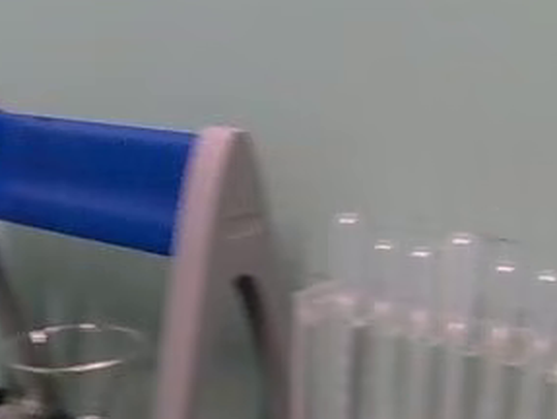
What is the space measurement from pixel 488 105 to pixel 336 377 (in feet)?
0.581

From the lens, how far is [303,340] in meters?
0.428

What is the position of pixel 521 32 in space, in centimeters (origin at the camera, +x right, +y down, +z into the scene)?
(12.7, -9.4, 39.9)

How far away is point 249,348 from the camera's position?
0.557m

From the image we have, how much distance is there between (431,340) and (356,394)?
0.088 meters

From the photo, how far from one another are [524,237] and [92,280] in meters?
0.379

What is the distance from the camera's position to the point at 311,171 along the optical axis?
0.498 metres

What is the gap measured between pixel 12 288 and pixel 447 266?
1.360 feet

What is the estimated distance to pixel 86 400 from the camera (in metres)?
0.516

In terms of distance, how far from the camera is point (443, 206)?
0.442 meters

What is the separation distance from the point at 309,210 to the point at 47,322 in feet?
1.028

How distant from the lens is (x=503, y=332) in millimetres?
374

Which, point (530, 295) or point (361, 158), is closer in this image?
point (530, 295)

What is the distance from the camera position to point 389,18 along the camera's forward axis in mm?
448

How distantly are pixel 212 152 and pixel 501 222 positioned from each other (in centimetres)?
16.2

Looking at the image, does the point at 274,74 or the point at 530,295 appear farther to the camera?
the point at 274,74

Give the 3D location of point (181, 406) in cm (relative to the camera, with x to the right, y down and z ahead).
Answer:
(-5.1, 10.5, 41.1)

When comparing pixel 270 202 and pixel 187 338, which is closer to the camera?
pixel 187 338

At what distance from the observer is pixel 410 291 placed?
402 mm

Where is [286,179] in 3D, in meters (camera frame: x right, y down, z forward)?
(0.006, -0.019, 0.511)

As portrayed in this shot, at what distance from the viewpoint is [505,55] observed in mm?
406
